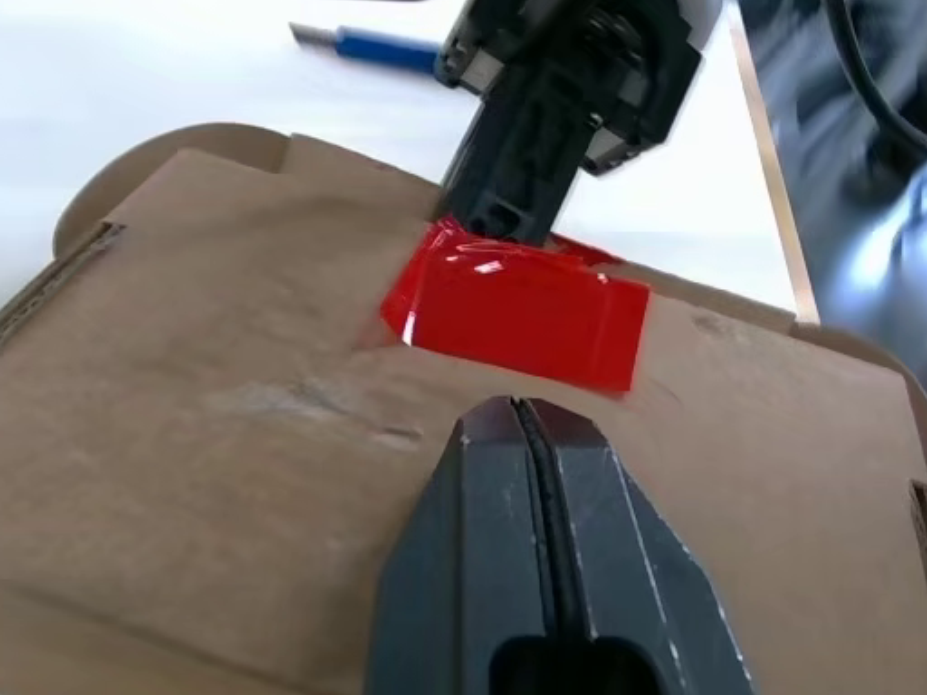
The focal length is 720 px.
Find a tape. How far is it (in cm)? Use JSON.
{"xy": [513, 315], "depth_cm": 12.6}
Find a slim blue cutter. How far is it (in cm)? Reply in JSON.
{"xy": [379, 46], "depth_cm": 35.0}
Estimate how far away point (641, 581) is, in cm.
6.1
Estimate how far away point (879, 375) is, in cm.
13.2
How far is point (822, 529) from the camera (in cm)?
10.9
